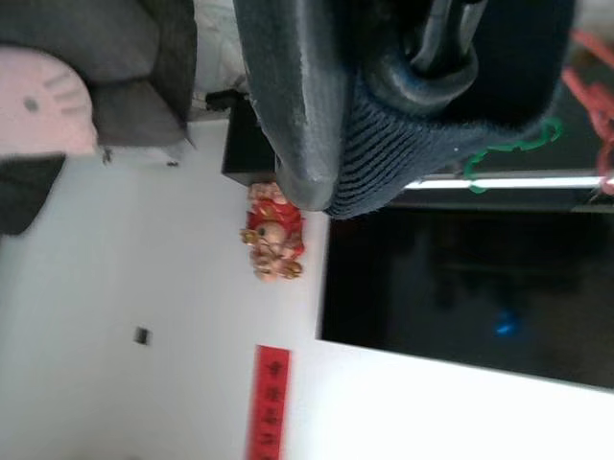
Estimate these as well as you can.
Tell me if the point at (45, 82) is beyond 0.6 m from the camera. yes
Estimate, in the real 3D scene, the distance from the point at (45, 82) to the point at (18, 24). 0.12 m
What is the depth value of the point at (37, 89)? 0.95 m
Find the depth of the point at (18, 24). 0.88 m
